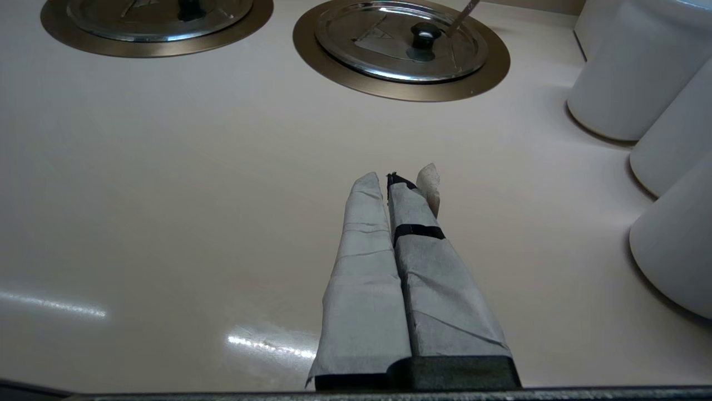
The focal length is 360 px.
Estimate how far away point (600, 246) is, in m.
0.30
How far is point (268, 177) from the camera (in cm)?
31.1
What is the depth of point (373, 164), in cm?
33.4
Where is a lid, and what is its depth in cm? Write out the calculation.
Position in the image: (384, 37)
Edge pixels: (316, 31), (487, 50)
Span in pixels = sqrt((487 - 316)**2 + (50 - 31)**2) = 172 px
Physical span ~ 23.1 cm
Distance = focal length * physical span / span in pixels = 360 * 23.1 / 172 = 48.3 cm
